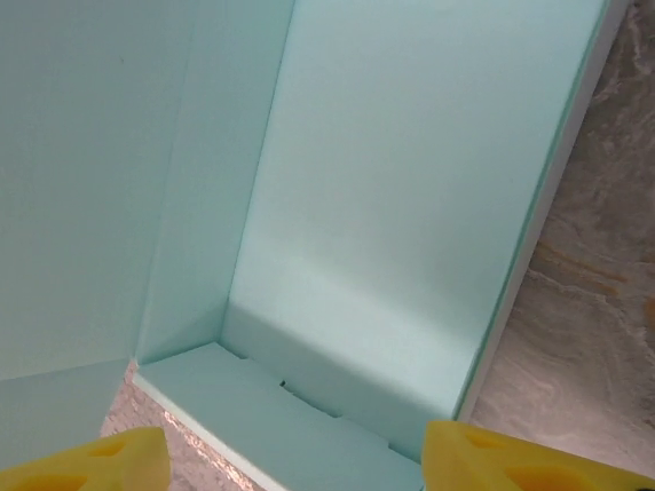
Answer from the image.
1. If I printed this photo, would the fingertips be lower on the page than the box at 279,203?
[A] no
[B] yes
B
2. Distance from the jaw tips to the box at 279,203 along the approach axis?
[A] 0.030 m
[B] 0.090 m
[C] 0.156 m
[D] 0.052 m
B
